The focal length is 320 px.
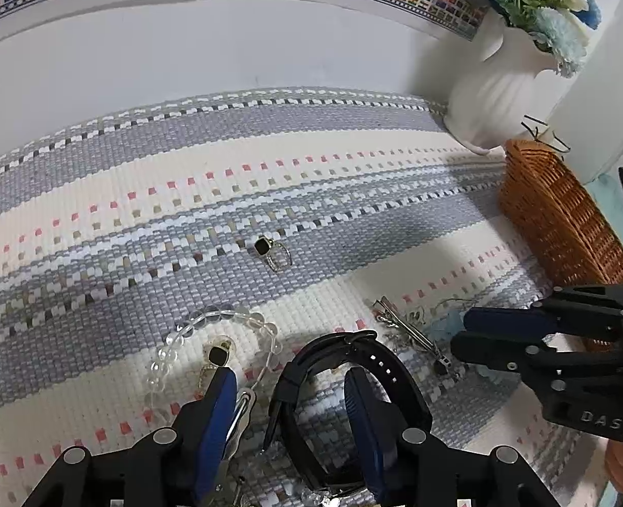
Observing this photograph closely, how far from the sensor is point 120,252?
14.7cm

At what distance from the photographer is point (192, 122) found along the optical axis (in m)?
0.211

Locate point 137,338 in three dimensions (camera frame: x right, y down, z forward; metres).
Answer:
(-0.081, 0.038, 0.128)

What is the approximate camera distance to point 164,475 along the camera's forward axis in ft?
0.180

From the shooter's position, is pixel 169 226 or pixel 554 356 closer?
pixel 554 356

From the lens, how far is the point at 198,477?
2.28 inches

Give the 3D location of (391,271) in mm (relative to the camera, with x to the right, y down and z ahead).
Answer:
(50, 11, 193)

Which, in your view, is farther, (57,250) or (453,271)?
(453,271)

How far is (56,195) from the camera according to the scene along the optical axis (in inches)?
5.88

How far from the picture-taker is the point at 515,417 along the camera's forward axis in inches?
6.23

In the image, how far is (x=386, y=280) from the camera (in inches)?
7.40

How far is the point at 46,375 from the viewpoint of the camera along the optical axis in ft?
0.333

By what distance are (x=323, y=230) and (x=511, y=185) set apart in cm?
20.2

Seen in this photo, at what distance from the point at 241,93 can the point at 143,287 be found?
0.190m

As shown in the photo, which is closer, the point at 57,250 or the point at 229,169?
the point at 57,250

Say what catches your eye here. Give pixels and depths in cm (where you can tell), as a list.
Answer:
- white vase [490, 96]: 28.5 cm
- black watch [341, 404]
- silver clip [244, 414]: 12.1 cm
- black-stone ring [272, 250]
- woven mat [249, 173]: 20.4 cm
- clear bead bracelet [218, 337]

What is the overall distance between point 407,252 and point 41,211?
0.240 m

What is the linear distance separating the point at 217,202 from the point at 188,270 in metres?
0.050
